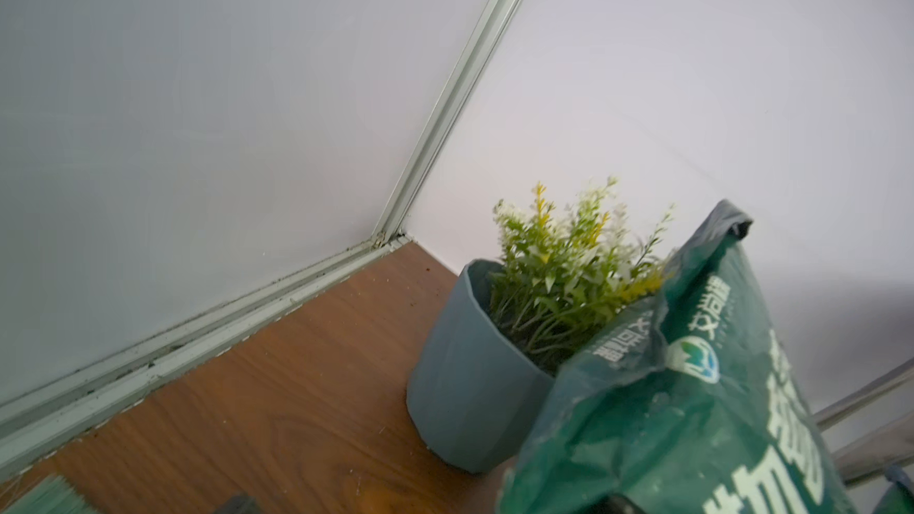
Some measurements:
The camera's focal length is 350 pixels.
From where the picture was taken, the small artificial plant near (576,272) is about 8.2 inches away.
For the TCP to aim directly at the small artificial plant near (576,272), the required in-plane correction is 3.6 inches to the right and 0.2 inches up.
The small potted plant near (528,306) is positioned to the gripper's right.
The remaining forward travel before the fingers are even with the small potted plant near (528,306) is 5.5 inches.
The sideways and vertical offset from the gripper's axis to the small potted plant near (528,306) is 2.8 inches to the right and 0.9 inches down.
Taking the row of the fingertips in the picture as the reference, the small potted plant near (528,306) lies above it.
